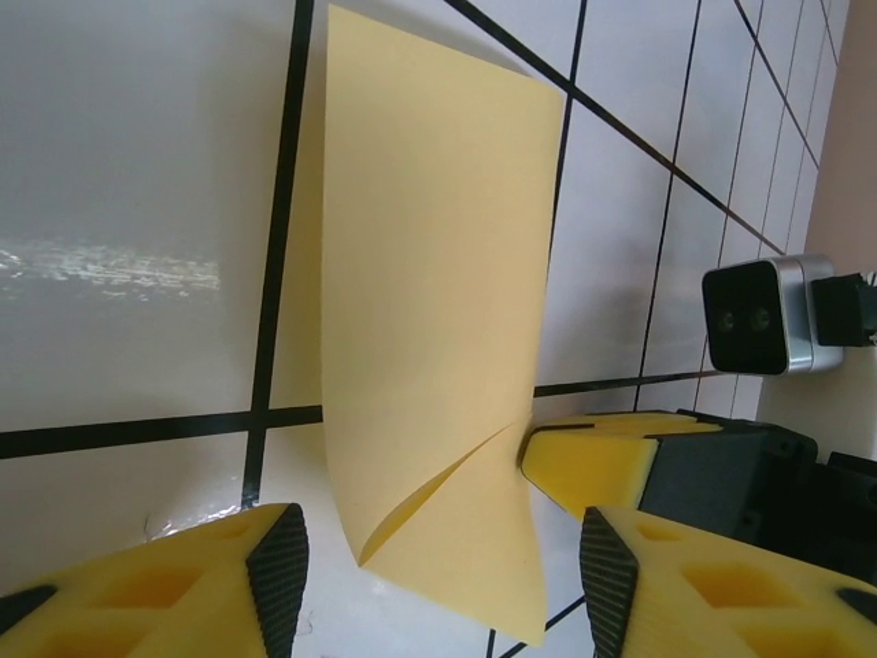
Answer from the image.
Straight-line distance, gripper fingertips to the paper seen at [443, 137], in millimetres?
90
